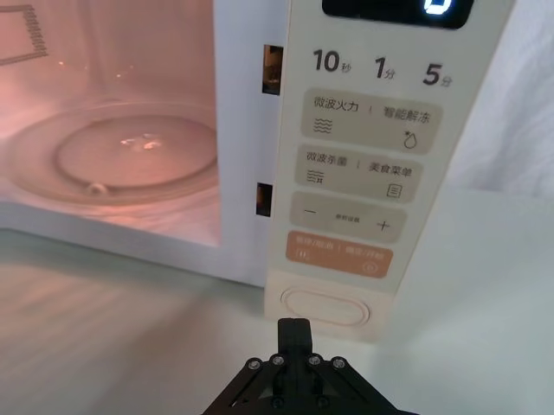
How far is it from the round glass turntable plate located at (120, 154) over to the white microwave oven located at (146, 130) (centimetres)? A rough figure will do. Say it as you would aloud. Six centimetres.
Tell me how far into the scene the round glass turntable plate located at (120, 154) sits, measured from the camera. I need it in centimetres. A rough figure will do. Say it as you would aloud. Thirty-five centimetres.
